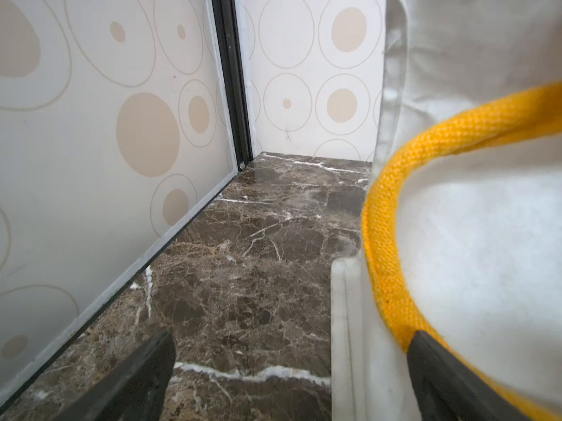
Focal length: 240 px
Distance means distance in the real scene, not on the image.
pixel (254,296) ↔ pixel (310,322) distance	6.0 cm
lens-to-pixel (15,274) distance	22.1 cm
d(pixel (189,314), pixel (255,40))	45.1 cm
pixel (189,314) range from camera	22.5 cm
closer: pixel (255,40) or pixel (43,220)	pixel (43,220)
